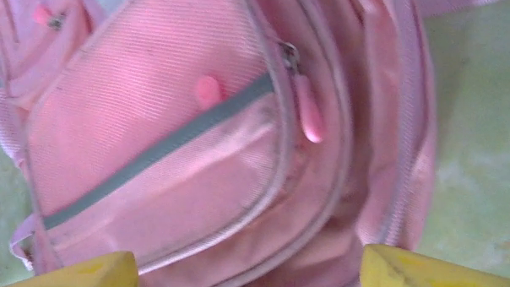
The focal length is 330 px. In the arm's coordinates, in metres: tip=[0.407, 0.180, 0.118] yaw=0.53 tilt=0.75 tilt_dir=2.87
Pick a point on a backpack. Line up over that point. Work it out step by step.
Backpack: pixel (208, 102)
Going straight down, the gripper lands at: (327, 222)
Error right in the image ≈ -0.052 m
Error up in the image ≈ 0.058 m
Image right, in the arm's axes = (cos(yaw), sin(yaw)) = (cos(0.53), sin(0.53)) = (0.863, 0.506)
Image up, in the arm's axes = (-sin(yaw), cos(yaw)) = (-0.506, 0.863)
Move = error right × image right + error up × image up = -0.052 × (0.863, 0.506) + 0.058 × (-0.506, 0.863) = (-0.074, 0.024) m
New position = tip + move = (0.407, 0.180) + (-0.074, 0.024) = (0.333, 0.204) m
Length of the move = √((-0.074)² + 0.024²) = 0.078 m
Lined up before moving (within 0.02 m)? 0.078 ≥ 0.02, so no
